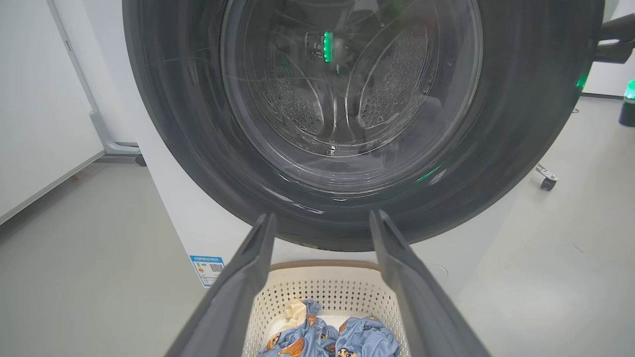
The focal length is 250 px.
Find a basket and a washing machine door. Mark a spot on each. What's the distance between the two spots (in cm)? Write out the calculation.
Basket: pixel (323, 292), depth ≈ 51.5 cm
Washing machine door: pixel (163, 123), depth ≈ 30.4 cm
Offset across the image ≈ 36.4 cm
Depth offset = 51.5 - 30.4 = 21.1 cm
Total distance = √(offset across the image² + depth offset²) = √(36.4² + 21.1²) = 42.1 cm
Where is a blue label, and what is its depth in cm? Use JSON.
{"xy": [208, 267], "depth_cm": 52.0}
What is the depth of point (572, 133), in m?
1.555
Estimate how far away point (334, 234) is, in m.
0.399
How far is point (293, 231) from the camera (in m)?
0.399
